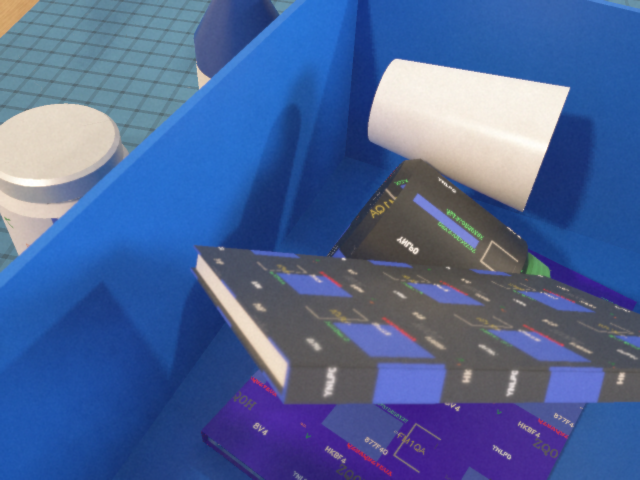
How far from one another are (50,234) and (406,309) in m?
0.128

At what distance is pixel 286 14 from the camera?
0.352m

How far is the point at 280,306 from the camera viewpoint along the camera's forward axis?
196mm

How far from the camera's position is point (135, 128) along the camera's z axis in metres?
0.553

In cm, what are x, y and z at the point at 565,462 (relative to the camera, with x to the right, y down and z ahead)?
(13.4, 12.1, 36.3)

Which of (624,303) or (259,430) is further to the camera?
(624,303)

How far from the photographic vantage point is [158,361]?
0.349 meters

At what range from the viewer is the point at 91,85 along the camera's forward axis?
59.3 centimetres

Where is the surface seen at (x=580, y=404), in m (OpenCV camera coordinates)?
(0.146, 0.092, 0.373)

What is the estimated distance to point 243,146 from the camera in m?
0.354

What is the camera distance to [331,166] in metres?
0.511

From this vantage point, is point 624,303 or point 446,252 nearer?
point 446,252

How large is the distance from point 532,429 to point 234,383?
0.553 ft

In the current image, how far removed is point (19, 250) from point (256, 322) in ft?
0.718

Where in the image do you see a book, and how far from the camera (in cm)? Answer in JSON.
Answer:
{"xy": [419, 331], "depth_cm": 19.5}

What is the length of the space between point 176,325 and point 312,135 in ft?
0.541

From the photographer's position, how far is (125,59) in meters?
0.624

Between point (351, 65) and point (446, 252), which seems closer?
point (446, 252)
